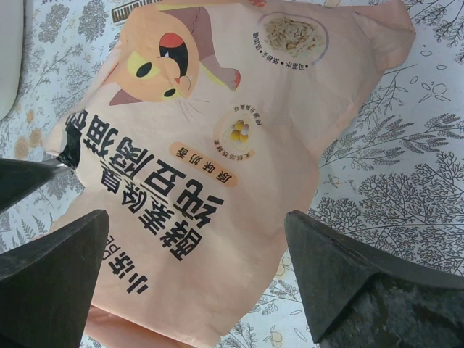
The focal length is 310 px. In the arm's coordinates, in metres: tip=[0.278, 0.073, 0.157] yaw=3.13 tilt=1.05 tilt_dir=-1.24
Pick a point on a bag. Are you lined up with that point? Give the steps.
Bag: pixel (228, 145)
Where the gripper would land if lowered vertically: (233, 213)
Gap right in the picture ≈ -0.011 m
Gap up in the picture ≈ 0.044 m
Picture right, in the arm's axes = (cos(yaw), sin(yaw)) = (cos(3.13), sin(3.13)) = (-1.000, 0.012)
Picture up, in the arm's axes = (-sin(yaw), cos(yaw)) = (-0.012, -1.000)
Move = gap right × picture right + gap up × picture up = -0.011 × (-1.000, 0.012) + 0.044 × (-0.012, -1.000) = (0.010, -0.044) m
Target = tip + move = (0.278, 0.073) + (0.010, -0.044) = (0.288, 0.029) m
Length of the move = √(0.010² + (-0.044)²) = 0.045 m
Lined up (within 0.02 m)? 0.045 ≥ 0.02, so no
